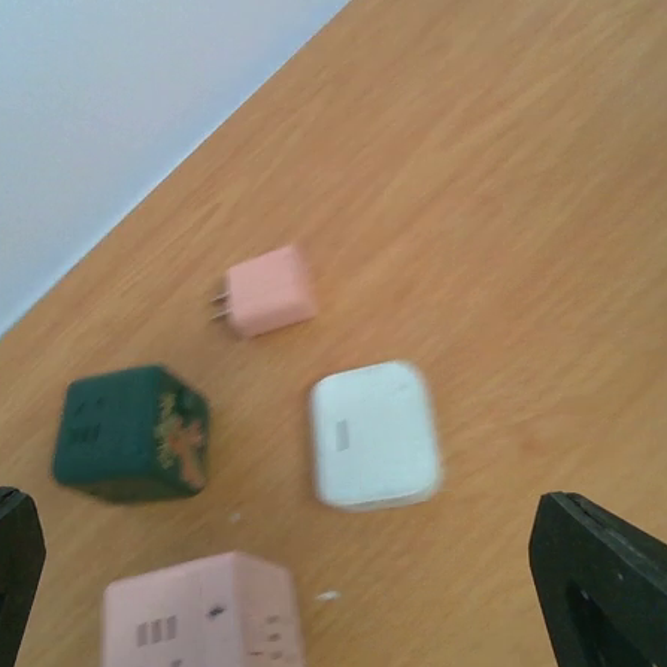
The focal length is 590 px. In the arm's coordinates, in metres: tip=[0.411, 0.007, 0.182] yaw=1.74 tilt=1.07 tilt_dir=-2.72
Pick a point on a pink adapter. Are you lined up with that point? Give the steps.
Pink adapter: pixel (266, 296)
Going straight down, the gripper lands at: (471, 622)
Error right in the image ≈ -0.081 m
Error up in the image ≈ 0.158 m
Image right, in the arm's axes = (cos(yaw), sin(yaw)) = (cos(1.74), sin(1.74)) = (-0.168, 0.986)
Image up, in the arm's axes = (-sin(yaw), cos(yaw)) = (-0.986, -0.168)
Move = error right × image right + error up × image up = -0.081 × (-0.168, 0.986) + 0.158 × (-0.986, -0.168) = (-0.142, -0.106) m
New position = tip + move = (0.411, 0.007) + (-0.142, -0.106) = (0.269, -0.099) m
Distance to move = √((-0.142)² + (-0.106)²) = 0.177 m
Lined up (within 0.02 m)? 0.177 ≥ 0.02, so no
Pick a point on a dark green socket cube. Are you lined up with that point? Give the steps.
Dark green socket cube: pixel (133, 430)
Going straight down, the gripper lands at: (471, 622)
Error right in the image ≈ -0.131 m
Error up in the image ≈ 0.077 m
Image right, in the arm's axes = (cos(yaw), sin(yaw)) = (cos(1.74), sin(1.74)) = (-0.168, 0.986)
Image up, in the arm's axes = (-sin(yaw), cos(yaw)) = (-0.986, -0.168)
Move = error right × image right + error up × image up = -0.131 × (-0.168, 0.986) + 0.077 × (-0.986, -0.168) = (-0.054, -0.142) m
New position = tip + move = (0.411, 0.007) + (-0.054, -0.142) = (0.357, -0.135) m
Distance to move = √((-0.054)² + (-0.142)²) = 0.152 m
Lined up (within 0.02 m)? 0.152 ≥ 0.02, so no
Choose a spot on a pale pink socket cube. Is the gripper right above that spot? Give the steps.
Pale pink socket cube: pixel (217, 617)
Going straight down, the gripper lands at: (471, 622)
Error right in the image ≈ -0.079 m
Error up in the image ≈ -0.002 m
Image right, in the arm's axes = (cos(yaw), sin(yaw)) = (cos(1.74), sin(1.74)) = (-0.168, 0.986)
Image up, in the arm's axes = (-sin(yaw), cos(yaw)) = (-0.986, -0.168)
Move = error right × image right + error up × image up = -0.079 × (-0.168, 0.986) + (-0.002) × (-0.986, -0.168) = (0.015, -0.078) m
New position = tip + move = (0.411, 0.007) + (0.015, -0.078) = (0.426, -0.071) m
Distance to move = √(0.015² + (-0.078)²) = 0.079 m
Lined up (within 0.02 m)? 0.079 ≥ 0.02, so no
